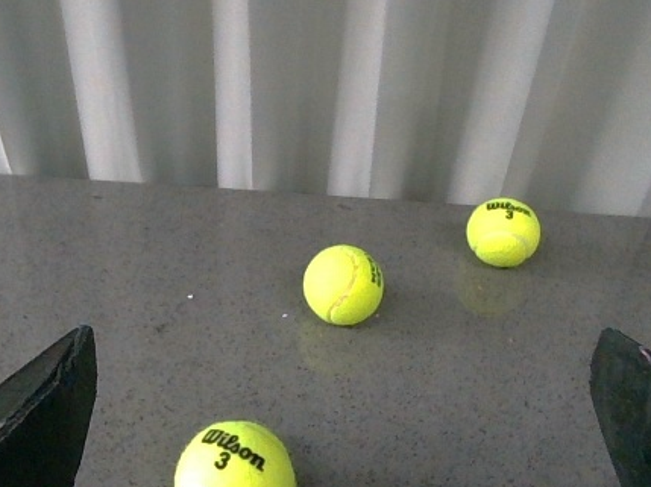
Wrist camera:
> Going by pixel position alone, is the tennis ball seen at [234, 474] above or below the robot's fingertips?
Below.
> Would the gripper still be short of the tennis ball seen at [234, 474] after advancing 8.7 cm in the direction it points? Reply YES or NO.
YES.
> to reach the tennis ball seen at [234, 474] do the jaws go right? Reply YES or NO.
NO.
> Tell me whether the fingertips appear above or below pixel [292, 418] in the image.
Above.
